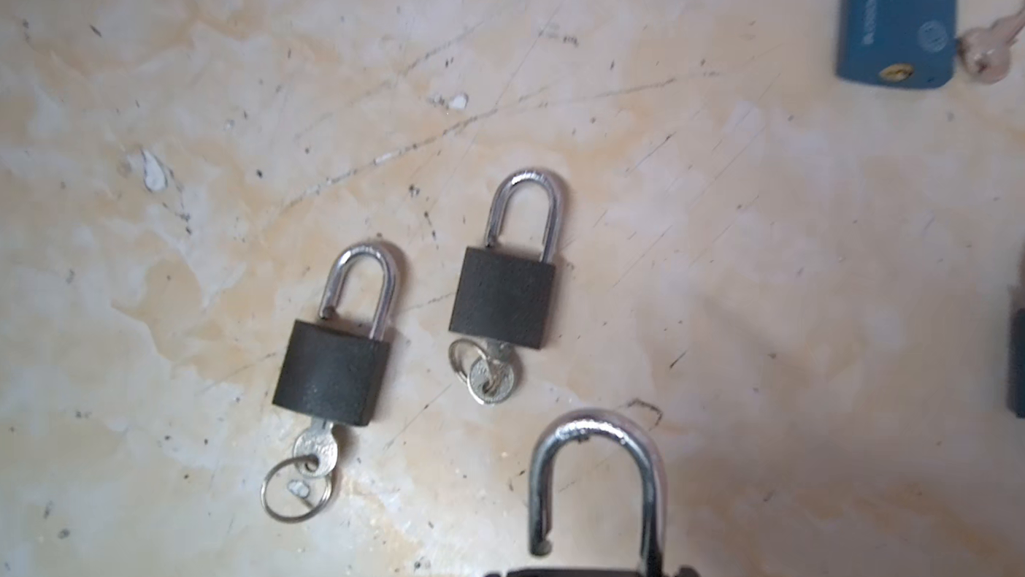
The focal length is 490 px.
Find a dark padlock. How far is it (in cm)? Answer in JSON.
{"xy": [501, 310], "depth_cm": 16.3}
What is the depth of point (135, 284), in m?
0.182
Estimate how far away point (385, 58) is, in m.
0.187
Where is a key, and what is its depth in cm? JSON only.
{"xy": [983, 41], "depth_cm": 17.8}
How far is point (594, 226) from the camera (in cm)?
17.8
